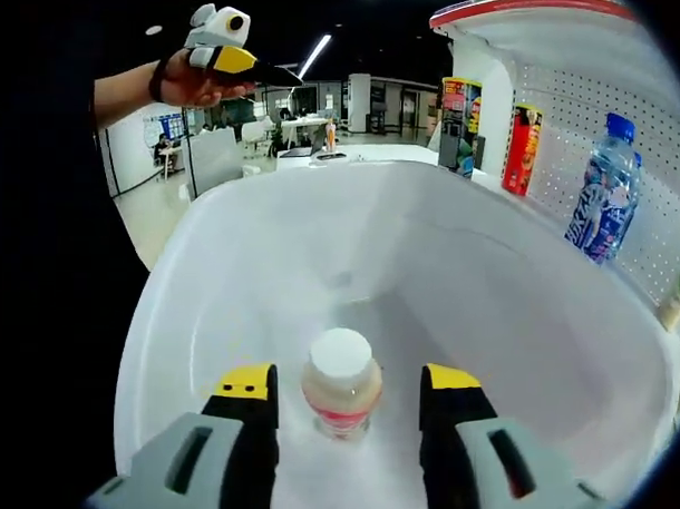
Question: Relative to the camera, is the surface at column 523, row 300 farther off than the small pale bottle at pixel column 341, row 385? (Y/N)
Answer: Y

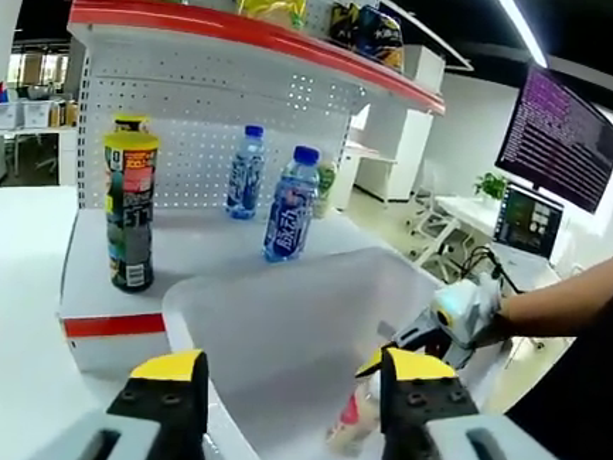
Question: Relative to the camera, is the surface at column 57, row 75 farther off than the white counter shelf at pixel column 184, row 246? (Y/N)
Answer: Y

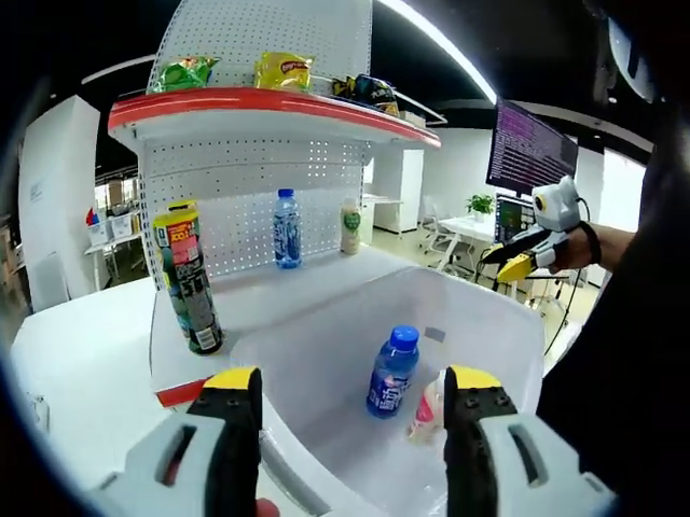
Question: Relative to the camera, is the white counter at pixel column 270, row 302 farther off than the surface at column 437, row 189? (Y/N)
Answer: N

